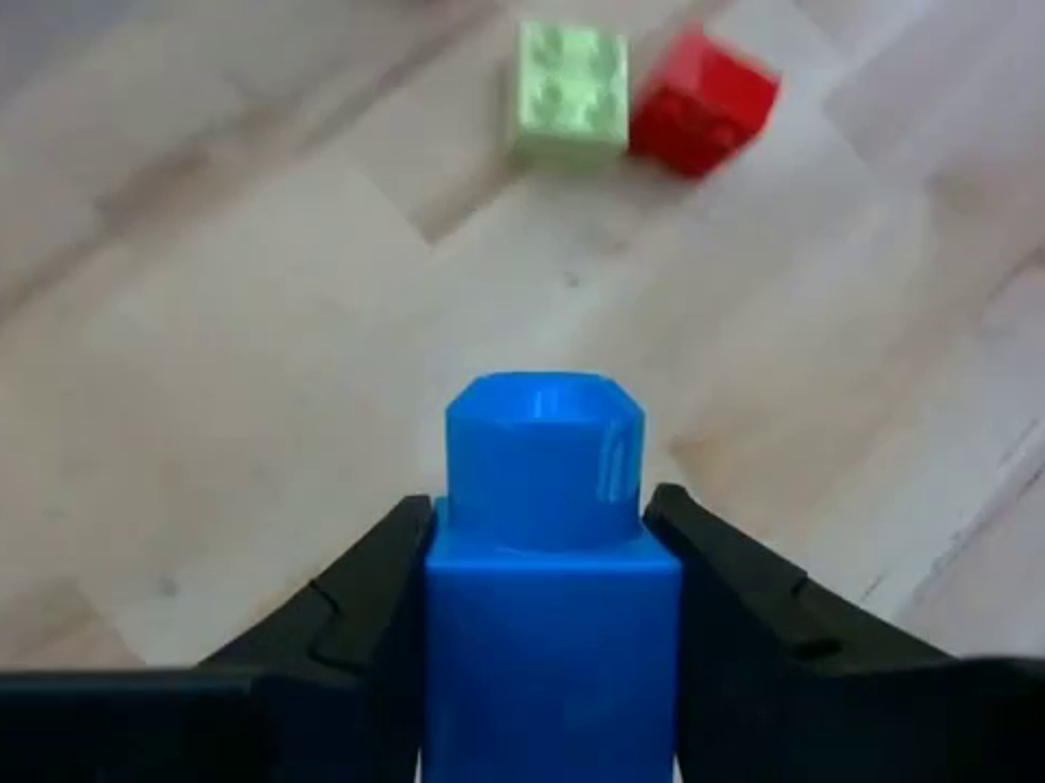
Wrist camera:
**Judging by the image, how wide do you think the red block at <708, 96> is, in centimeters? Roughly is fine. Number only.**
3

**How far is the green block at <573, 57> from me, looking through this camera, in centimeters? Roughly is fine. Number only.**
20

